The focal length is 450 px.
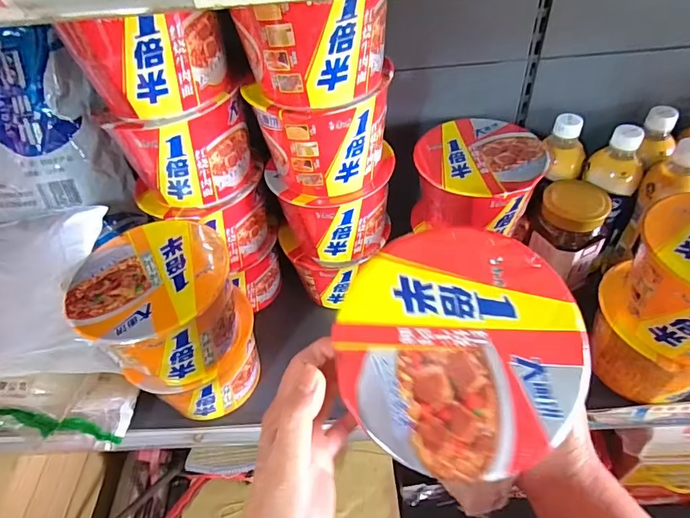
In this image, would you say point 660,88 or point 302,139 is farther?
point 660,88

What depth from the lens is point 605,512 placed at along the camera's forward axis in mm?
277

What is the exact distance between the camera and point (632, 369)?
46.0 cm

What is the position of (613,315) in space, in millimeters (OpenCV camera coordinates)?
(280, 58, 454)

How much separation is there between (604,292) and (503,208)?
0.144 metres

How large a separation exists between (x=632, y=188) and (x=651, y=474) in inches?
23.34

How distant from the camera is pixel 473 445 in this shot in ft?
0.799

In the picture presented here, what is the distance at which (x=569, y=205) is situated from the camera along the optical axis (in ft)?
1.629

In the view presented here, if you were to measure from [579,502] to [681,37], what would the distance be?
2.113 ft

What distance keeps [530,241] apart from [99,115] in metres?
0.482

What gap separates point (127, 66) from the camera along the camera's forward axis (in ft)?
1.140

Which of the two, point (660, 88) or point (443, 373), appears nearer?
point (443, 373)

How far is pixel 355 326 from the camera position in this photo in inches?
10.70

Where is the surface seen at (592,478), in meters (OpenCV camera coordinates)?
(0.162, 0.143, 0.285)

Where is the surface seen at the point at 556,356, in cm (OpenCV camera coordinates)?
(12.1, 5.6, 25.1)

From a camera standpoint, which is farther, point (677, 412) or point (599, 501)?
point (677, 412)

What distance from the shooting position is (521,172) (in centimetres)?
45.7

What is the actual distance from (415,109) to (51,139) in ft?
1.295

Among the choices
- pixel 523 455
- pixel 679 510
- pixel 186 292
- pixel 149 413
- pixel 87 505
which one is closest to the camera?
pixel 523 455

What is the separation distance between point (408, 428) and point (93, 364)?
38.2 centimetres

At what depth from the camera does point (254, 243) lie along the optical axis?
1.768 ft

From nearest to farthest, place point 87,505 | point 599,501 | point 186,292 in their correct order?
point 599,501 → point 186,292 → point 87,505

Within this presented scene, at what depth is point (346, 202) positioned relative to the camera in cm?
46.3
